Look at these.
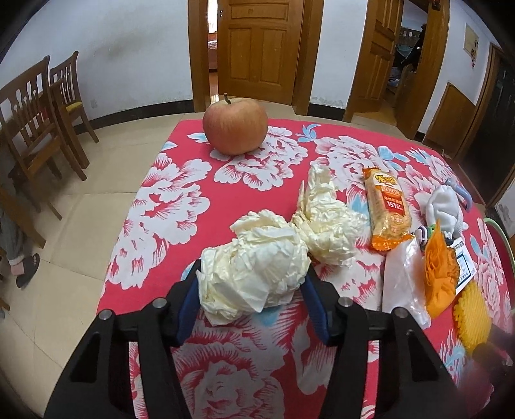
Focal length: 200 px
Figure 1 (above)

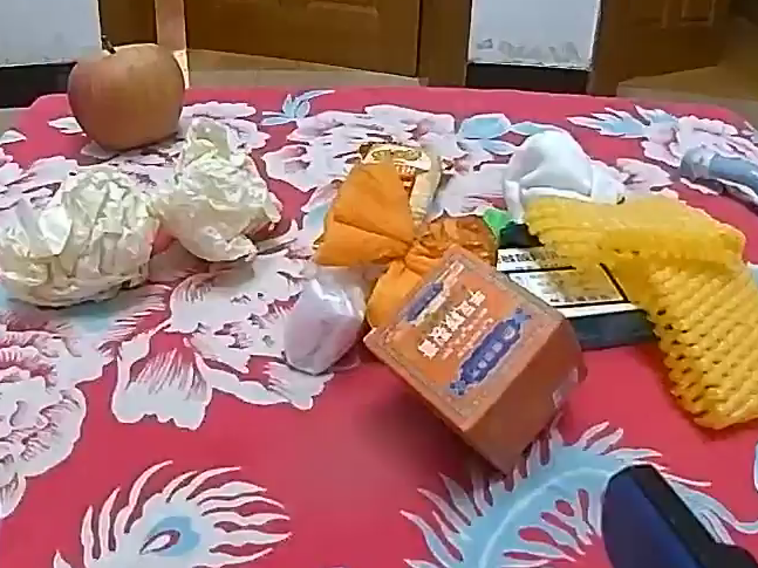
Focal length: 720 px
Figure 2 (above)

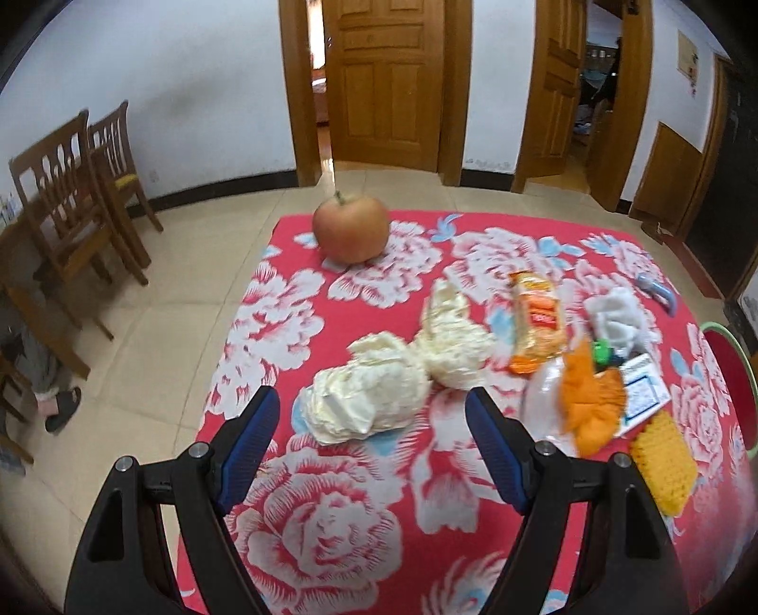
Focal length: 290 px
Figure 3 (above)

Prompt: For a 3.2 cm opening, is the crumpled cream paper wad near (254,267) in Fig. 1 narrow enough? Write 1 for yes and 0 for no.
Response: 0

